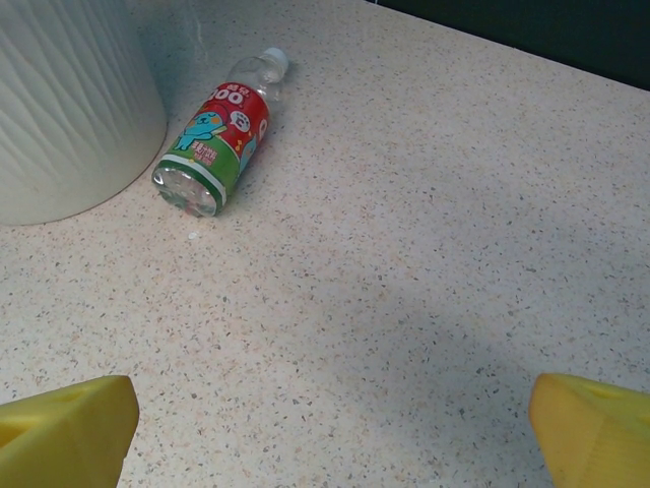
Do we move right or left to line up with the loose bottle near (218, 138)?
From the hand's current position, the loose bottle near (218, 138) is to the left.
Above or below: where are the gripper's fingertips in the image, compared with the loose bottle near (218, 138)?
The gripper's fingertips appear below the loose bottle near (218, 138) in the image.
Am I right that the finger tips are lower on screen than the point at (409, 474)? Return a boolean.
False.
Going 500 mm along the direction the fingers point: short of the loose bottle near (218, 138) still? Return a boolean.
false
